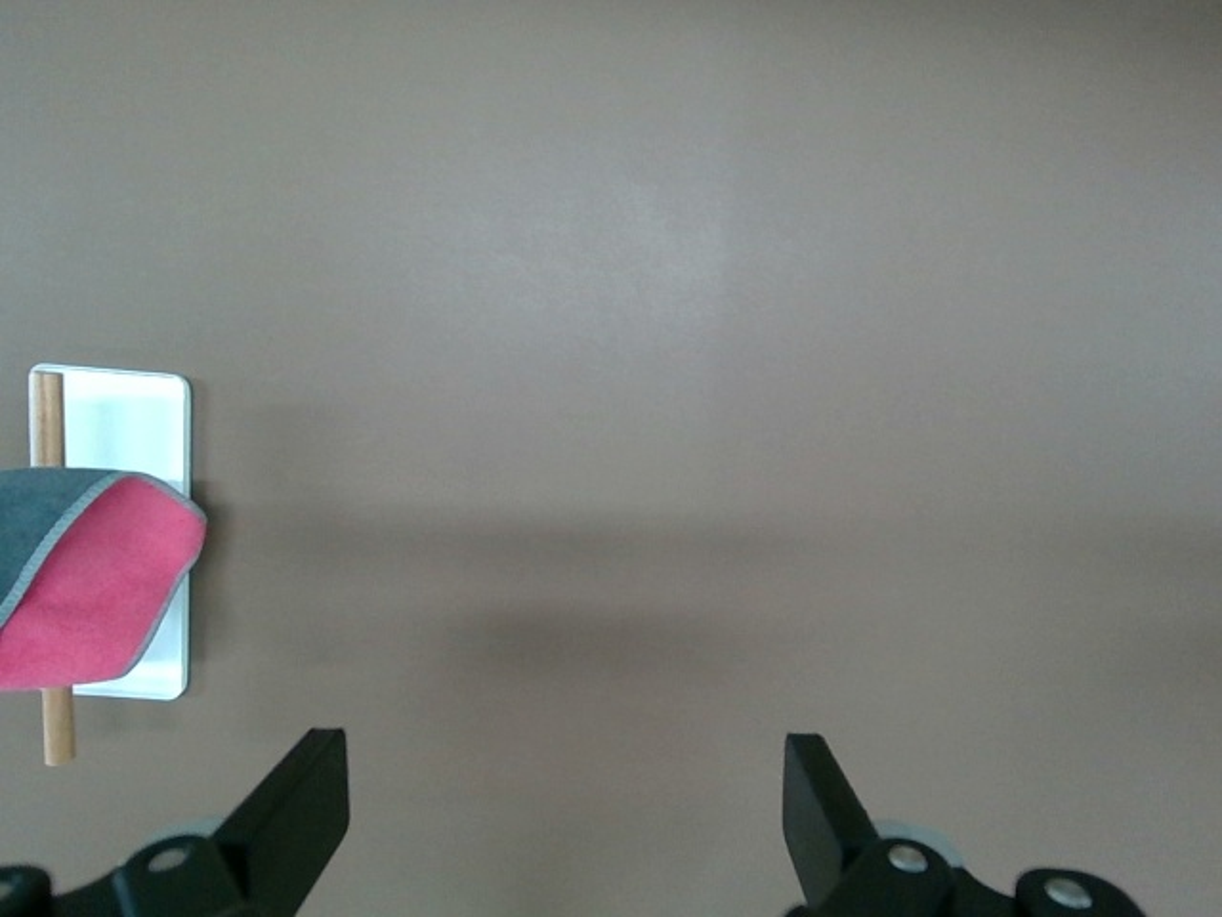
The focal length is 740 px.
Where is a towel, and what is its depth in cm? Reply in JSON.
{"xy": [96, 575], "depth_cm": 44.1}
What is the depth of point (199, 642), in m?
0.546
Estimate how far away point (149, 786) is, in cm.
55.9
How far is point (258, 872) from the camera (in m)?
0.115
